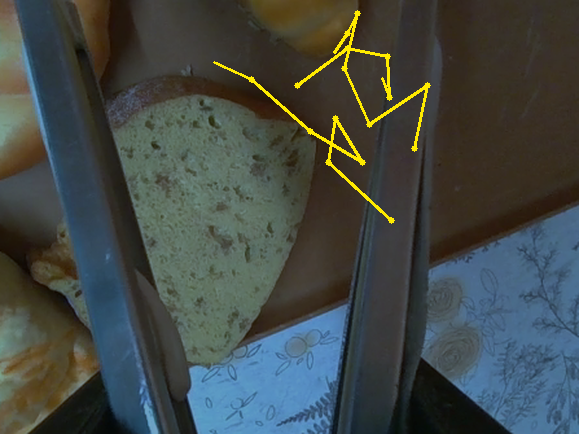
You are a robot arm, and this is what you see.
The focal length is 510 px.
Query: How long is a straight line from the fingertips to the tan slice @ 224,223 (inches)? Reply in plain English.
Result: Measured from the fingertips, the tan slice @ 224,223 is 3.7in away.
